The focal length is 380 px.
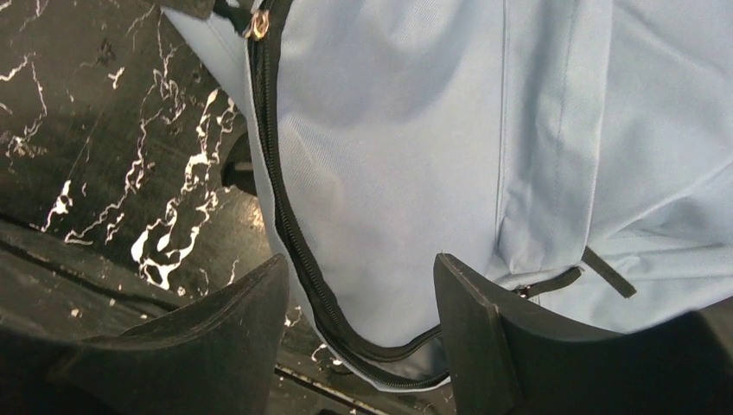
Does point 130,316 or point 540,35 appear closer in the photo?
point 540,35

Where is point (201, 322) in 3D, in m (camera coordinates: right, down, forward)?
(-0.035, 0.024, 0.079)

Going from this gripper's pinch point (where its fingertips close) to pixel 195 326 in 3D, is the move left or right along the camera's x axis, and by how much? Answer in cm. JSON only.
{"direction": "left", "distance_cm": 3.3}

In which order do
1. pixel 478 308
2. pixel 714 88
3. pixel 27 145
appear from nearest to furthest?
pixel 478 308 → pixel 714 88 → pixel 27 145

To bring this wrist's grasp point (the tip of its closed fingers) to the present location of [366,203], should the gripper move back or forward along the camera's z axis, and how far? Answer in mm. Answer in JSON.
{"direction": "forward", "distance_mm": 112}

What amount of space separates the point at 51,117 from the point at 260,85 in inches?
8.49

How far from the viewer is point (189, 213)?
295mm

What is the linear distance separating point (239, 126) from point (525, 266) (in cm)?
24.1

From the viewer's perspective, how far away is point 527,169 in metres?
0.27

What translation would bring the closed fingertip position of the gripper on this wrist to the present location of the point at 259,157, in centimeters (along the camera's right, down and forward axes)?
(-5.0, -4.5, 3.2)

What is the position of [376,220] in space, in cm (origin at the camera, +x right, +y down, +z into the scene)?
(0.7, 0.7, 26.6)

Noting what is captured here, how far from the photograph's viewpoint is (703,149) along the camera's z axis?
0.25 metres

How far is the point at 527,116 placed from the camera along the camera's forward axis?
261 millimetres

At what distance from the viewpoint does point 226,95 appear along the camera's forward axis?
284 millimetres

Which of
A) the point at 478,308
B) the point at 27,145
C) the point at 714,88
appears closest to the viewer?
the point at 478,308

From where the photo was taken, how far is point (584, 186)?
0.819ft

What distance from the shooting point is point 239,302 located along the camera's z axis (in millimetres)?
92

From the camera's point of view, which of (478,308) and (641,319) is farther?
(641,319)

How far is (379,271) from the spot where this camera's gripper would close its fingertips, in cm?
12.6

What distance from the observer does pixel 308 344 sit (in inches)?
12.78

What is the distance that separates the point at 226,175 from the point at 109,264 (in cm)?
12.0

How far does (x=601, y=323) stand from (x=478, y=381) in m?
0.26

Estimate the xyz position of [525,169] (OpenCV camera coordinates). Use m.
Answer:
(0.114, -0.031, 0.270)

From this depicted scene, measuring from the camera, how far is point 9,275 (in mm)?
290

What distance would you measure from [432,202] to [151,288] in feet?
0.77

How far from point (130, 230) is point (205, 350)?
27.1 cm
